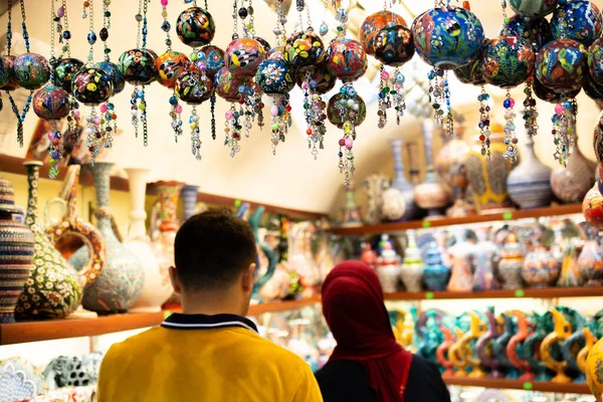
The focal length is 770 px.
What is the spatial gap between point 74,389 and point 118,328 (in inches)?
13.9

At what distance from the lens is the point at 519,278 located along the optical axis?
12.1 ft

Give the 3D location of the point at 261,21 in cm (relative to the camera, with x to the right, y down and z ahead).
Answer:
(-16, -70, 303)

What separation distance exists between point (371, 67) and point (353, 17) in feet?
1.37

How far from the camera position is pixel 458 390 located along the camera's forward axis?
152 inches

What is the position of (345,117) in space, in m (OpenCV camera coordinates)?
(0.09, -0.17, 1.61)

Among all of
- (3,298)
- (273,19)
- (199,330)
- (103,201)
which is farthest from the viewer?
(273,19)

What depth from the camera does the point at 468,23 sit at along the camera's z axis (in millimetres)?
1441

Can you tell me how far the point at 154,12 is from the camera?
2666mm

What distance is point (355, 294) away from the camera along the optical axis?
2.23 m

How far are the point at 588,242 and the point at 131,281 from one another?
2033 millimetres

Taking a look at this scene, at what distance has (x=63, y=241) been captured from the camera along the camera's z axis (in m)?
2.46

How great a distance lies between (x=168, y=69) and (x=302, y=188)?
2.53m

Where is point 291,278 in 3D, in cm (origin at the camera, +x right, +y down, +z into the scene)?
(-5, 38, 377)

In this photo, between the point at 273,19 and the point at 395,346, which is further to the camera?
the point at 273,19

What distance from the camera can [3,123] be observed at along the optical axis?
90.3 inches

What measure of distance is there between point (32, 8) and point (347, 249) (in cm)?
260

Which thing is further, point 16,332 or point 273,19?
point 273,19

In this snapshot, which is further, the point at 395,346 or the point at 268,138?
the point at 268,138

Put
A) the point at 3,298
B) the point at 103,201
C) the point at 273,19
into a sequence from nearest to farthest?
the point at 3,298 < the point at 103,201 < the point at 273,19

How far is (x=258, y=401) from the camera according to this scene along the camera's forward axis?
1324 mm

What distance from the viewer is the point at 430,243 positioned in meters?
4.07

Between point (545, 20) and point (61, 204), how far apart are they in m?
1.55
